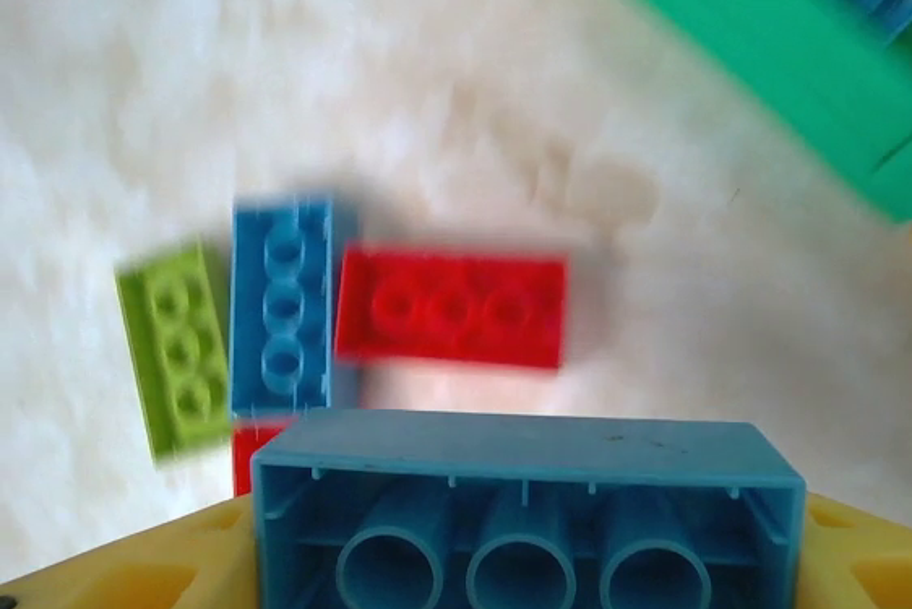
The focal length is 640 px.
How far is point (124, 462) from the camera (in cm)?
21.0
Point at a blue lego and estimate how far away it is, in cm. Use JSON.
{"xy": [430, 539], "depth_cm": 7.4}
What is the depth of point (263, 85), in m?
0.219
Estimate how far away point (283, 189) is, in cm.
21.3
